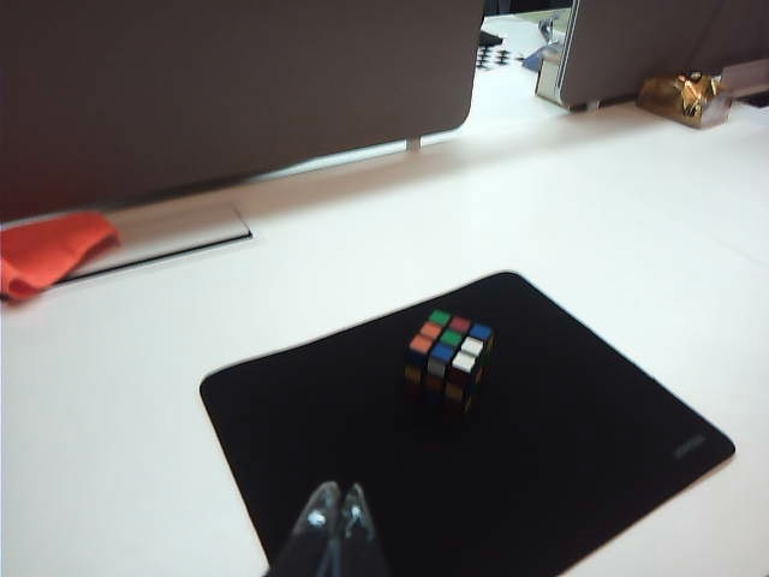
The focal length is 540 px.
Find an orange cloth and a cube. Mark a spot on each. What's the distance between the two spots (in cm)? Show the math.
Orange cloth: at (41, 251), depth ≈ 60.6 cm
Cube: at (447, 355), depth ≈ 43.7 cm
Offset across the image ≈ 44.3 cm
Depth offset = 60.6 - 43.7 = 16.9 cm
Distance = √(offset across the image² + depth offset²) = √(44.3² + 16.9²) = 47.4 cm
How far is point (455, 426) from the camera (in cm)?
45.2
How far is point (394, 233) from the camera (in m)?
0.691
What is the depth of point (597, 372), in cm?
50.6
